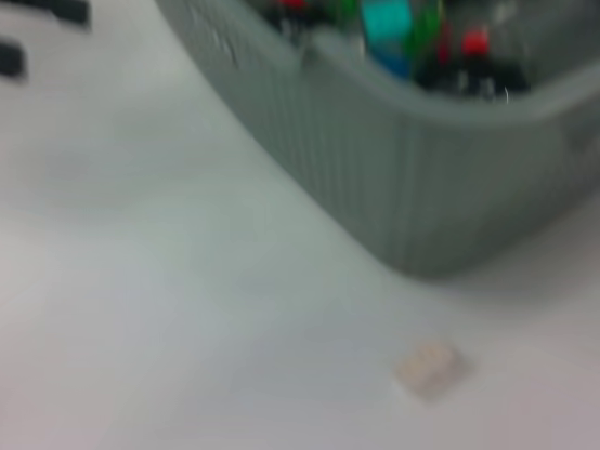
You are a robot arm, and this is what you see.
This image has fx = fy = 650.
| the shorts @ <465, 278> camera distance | No shorts visible |
